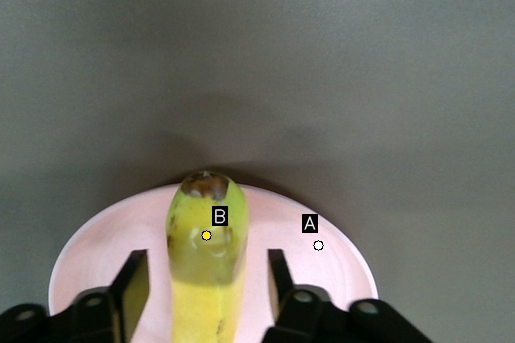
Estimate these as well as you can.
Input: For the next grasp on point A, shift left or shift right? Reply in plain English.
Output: Right, judging by the image.
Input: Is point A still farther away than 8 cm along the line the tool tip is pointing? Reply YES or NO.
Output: NO
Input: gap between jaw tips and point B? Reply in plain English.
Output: I estimate 4.5 cm.
